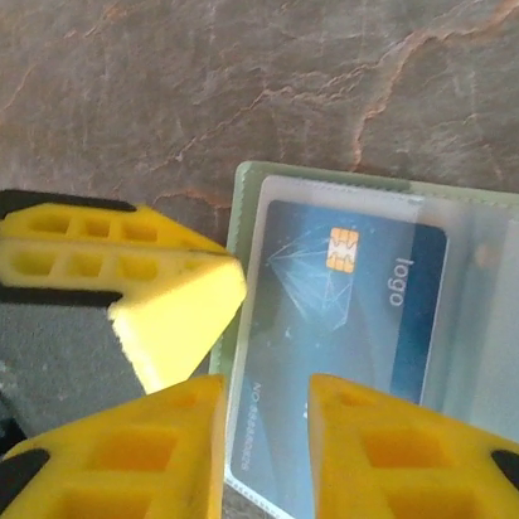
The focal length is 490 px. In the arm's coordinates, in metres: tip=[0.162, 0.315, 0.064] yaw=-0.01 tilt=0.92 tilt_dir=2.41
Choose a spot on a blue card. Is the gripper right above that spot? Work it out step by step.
Blue card: pixel (347, 280)
Going straight down, the gripper lands at: (383, 365)
Gap right in the image: about -0.010 m
Gap up in the image: about 0.021 m
Image right, in the arm's axes = (cos(yaw), sin(yaw)) = (cos(-0.01), sin(-0.01)) = (1.000, -0.010)
Image up, in the arm's axes = (-sin(yaw), cos(yaw)) = (0.010, 1.000)
Move = gap right * image right + gap up * image up = -0.010 * (1.000, -0.010) + 0.021 * (0.010, 1.000) = (-0.010, 0.021) m
New position = tip + move = (0.162, 0.315) + (-0.010, 0.021) = (0.152, 0.336) m
Distance to move = sqrt((-0.010)^2 + 0.021^2) = 0.023 m
Lined up (within 0.02 m)? 0.023 >= 0.02, so no
